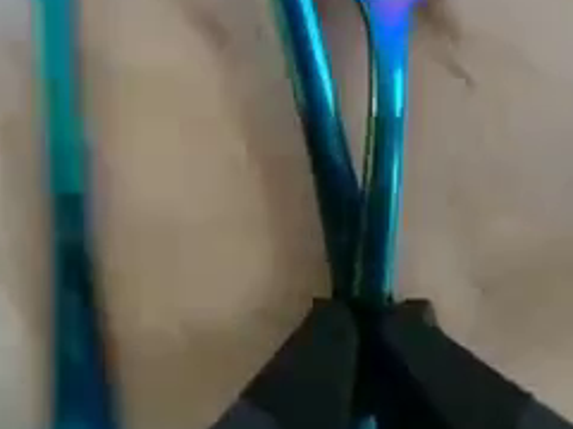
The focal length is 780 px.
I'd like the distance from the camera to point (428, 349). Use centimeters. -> 8.7 centimeters
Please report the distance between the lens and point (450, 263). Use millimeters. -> 109 millimeters
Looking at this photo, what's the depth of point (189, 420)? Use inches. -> 4.3 inches
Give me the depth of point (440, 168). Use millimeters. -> 107 millimeters
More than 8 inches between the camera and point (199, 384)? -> no
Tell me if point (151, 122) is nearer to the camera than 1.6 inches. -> no
